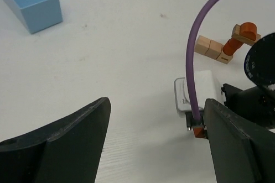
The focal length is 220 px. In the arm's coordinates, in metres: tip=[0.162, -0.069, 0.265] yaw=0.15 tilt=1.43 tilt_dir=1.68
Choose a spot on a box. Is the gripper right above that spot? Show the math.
Box: at (43, 13)
Spot straight below the gripper: (123, 163)
Offset right in the picture ≈ -0.187 m
Offset up in the picture ≈ 0.263 m
Picture right, in the arm's axes = (cos(yaw), sin(yaw)) = (cos(0.15), sin(0.15)) = (0.989, 0.149)
Picture up, in the arm's axes = (-sin(yaw), cos(yaw)) = (-0.149, 0.989)
Move = offset right * picture right + offset up * picture up = -0.187 * (0.989, 0.149) + 0.263 * (-0.149, 0.989) = (-0.224, 0.232) m
New position = tip + move = (0.162, -0.069) + (-0.224, 0.232) = (-0.062, 0.163) m
Length of the move = sqrt((-0.224)^2 + 0.232^2) = 0.322 m
Lined up (within 0.02 m)? 0.322 >= 0.02, so no
